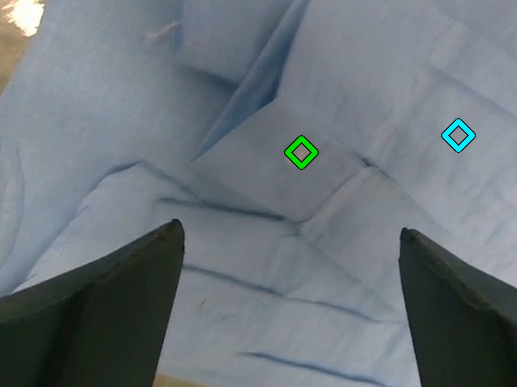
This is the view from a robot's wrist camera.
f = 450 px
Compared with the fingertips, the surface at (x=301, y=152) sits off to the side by 0.002 meters to the right.
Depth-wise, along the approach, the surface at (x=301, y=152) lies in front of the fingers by 0.054 meters.
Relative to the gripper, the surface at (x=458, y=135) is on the right.
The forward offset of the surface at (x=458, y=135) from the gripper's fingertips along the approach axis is 0.069 meters.
